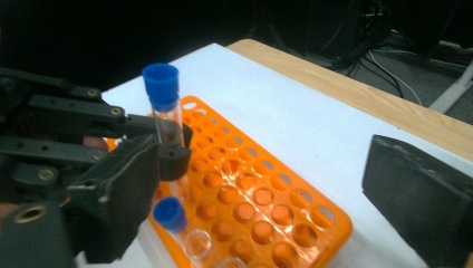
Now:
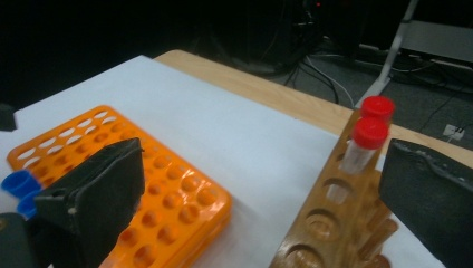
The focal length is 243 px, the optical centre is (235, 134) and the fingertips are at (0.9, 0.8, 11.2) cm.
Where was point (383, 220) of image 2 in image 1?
out of view
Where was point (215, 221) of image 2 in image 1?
[335, 248]
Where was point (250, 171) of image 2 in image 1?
[351, 185]
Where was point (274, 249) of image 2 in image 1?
out of view
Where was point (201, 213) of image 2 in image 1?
[318, 236]
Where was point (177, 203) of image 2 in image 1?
[289, 219]
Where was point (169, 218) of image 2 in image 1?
[281, 236]
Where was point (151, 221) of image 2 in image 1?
[262, 237]
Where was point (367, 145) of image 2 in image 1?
out of view
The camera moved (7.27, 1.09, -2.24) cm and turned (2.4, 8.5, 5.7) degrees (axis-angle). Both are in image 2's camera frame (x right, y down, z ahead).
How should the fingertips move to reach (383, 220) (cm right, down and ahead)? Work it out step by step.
In image 1: out of view, so can't triangulate
Depth by eye ≈ 17.0 cm
Right of the camera = (x − centre x) × depth / focal length = (383 − 235) × 17.0 / 243 = 10.4 cm
Down from the camera = (y − centre y) × depth / focal length = (220 − 134) × 17.0 / 243 = 6.0 cm
Offset = (right, down, depth) − fingertips = (10.4, 6.0, 17.0) − (0.9, 0.8, 11.2) = (9.5, 5.2, 5.8) cm
Between the fingers? no
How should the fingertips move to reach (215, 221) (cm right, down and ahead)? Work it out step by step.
In image 1: (335, 248)
Lens distortion: small
Corrected for the turn = (335, 248) rotated by (-2.4, -8.5, -5.7) degrees = (307, 246)
Parallax in x = 307 − 215 = 92 px
Pixels from centre = 307 − 235 = 72 px
Depth = (focal length × move right − pixels from centre × move ahead) / parallax = (243 × 7.27 − 72 × (-2.24)) / 92 = (1766.61 − (-161.28)) / 92 = 1927.89 / 92 = 21.0 cm
Right of the camera = (x − centre x) × depth / focal length = (215 − 235) × 21.0 / 243 = -1.7 cm
Down from the camera = (y − centre y) × depth / focal length = (221 − 134) × 21.0 / 243 = 7.5 cm
Offset = (right, down, depth) − fingertips = (-1.7, 7.5, 21.0) − (0.9, 0.8, 11.2) = (-2.6, 6.7, 9.8) cm
Between the fingers? no
